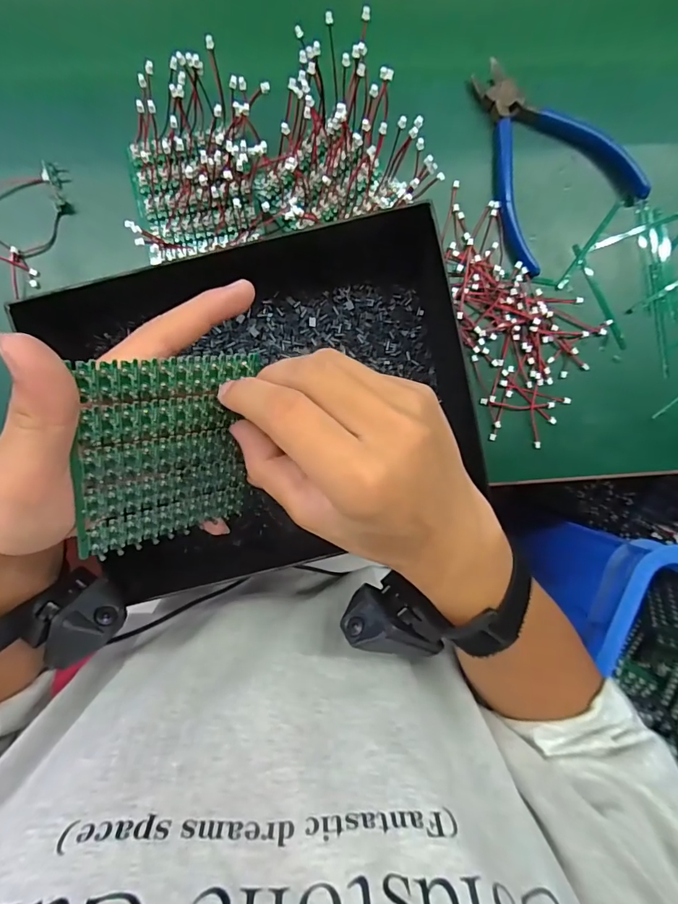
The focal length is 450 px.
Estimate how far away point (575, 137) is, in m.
0.319
